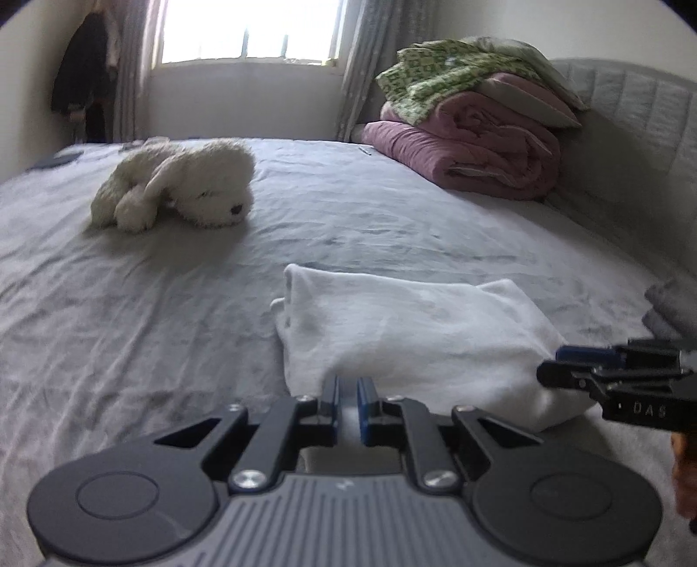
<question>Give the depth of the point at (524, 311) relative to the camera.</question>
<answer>26.5cm.</answer>
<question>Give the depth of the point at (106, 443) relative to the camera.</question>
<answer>14.5cm.</answer>
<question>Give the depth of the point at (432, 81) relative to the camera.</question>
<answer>81.7cm.</answer>
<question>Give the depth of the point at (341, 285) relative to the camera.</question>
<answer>24.5cm.</answer>
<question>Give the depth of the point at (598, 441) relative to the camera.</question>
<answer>19.1cm.</answer>
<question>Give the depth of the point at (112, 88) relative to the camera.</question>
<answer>139.8cm.</answer>
